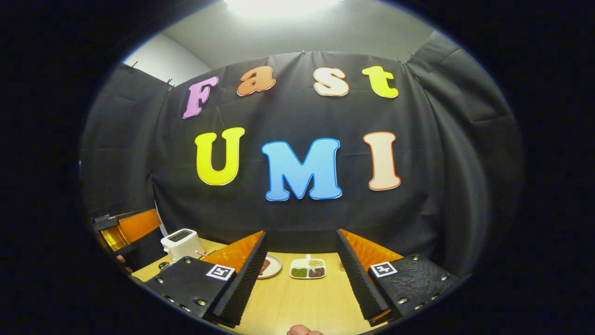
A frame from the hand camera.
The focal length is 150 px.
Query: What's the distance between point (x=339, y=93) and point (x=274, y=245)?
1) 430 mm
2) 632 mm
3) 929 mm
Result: 3
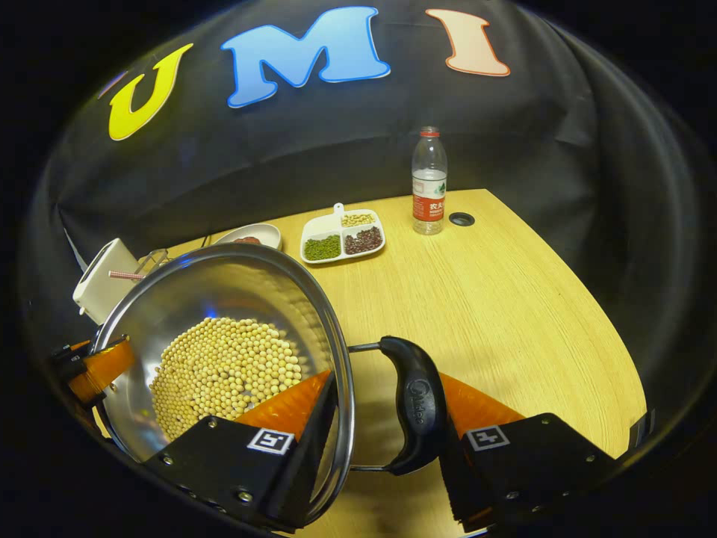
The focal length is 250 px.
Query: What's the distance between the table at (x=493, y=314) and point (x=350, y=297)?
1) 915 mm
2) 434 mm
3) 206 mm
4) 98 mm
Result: 3
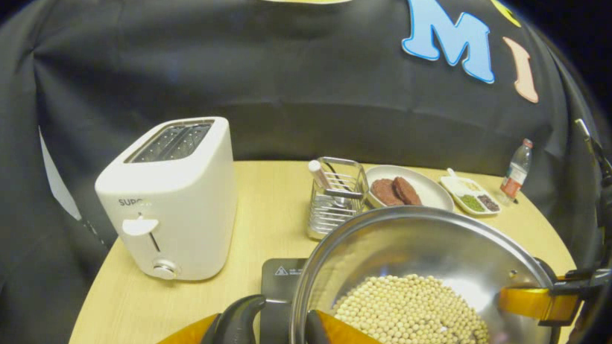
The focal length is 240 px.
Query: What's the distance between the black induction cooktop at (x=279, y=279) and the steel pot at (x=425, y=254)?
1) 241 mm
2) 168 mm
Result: 2
